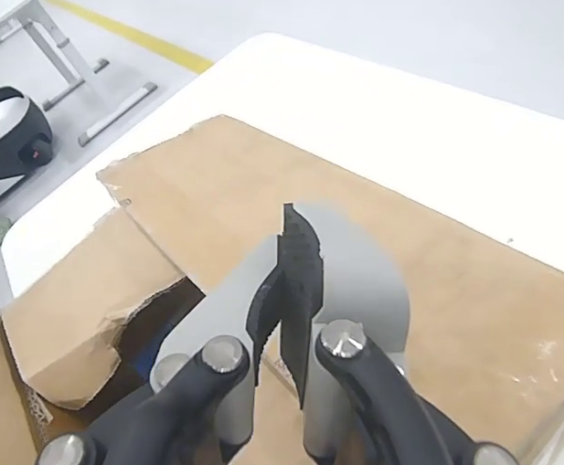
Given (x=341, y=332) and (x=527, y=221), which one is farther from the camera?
(x=527, y=221)

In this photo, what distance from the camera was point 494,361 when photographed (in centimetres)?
16.8

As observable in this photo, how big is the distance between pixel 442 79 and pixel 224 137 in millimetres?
1353

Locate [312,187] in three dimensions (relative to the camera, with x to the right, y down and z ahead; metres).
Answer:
(0.015, -0.026, 0.272)

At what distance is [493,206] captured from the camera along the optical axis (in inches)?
15.79

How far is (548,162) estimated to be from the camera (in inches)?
15.98

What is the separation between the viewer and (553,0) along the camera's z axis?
1.52 meters

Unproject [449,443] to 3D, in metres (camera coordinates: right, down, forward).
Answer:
(0.028, 0.037, 0.074)

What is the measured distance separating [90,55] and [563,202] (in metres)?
3.02

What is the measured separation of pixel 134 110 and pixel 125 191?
1.99 metres

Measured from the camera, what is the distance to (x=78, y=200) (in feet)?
2.26

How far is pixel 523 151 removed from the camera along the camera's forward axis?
0.42 m

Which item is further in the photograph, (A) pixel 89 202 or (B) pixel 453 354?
(A) pixel 89 202

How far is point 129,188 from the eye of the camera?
34.3cm

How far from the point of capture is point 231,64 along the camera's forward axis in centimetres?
77.6

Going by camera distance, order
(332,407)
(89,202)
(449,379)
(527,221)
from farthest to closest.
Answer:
(89,202), (527,221), (449,379), (332,407)

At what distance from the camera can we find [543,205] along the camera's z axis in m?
0.38

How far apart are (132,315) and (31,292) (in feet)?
0.37

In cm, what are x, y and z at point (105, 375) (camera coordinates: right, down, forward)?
(-10.5, 8.5, 25.3)

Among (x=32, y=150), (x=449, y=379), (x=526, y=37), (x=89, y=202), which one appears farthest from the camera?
(x=32, y=150)

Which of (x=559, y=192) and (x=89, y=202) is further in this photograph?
(x=89, y=202)

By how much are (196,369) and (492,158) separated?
1.407ft

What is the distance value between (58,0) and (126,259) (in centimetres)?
466.4
